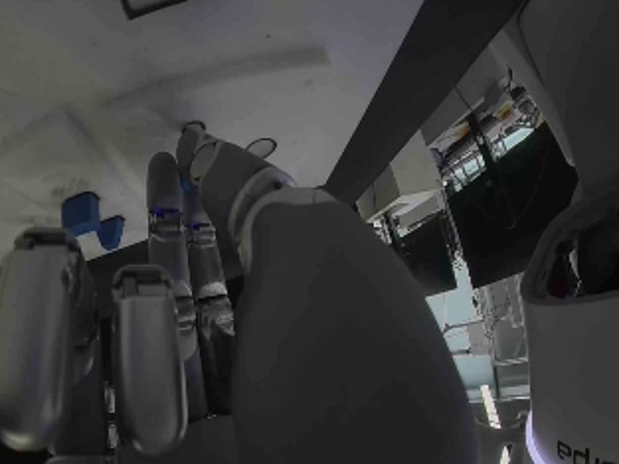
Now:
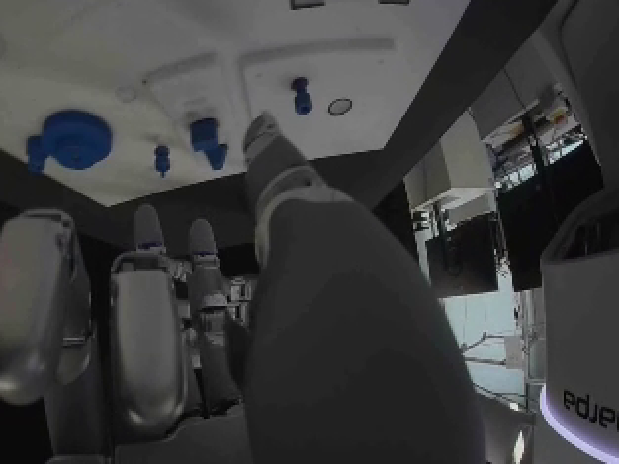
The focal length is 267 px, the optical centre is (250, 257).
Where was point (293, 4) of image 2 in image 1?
[130, 7]
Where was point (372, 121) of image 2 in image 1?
[308, 158]
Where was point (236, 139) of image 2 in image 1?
[129, 205]
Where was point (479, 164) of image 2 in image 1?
[426, 169]
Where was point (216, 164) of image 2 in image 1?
[109, 243]
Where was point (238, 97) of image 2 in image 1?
[116, 158]
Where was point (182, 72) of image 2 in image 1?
[27, 145]
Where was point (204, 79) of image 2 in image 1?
[59, 149]
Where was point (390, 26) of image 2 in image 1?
[319, 28]
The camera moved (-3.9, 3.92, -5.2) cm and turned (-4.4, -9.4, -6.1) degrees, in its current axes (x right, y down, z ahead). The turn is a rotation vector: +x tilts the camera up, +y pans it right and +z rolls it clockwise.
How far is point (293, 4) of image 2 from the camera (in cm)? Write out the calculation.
In image 1: (130, 7)
Lens distortion: too large to triangulate
Estimated depth ≈ 10.9 cm
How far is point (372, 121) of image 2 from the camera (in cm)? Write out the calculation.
In image 1: (308, 158)
Lens distortion: too large to triangulate
Estimated depth ≈ 24.7 cm
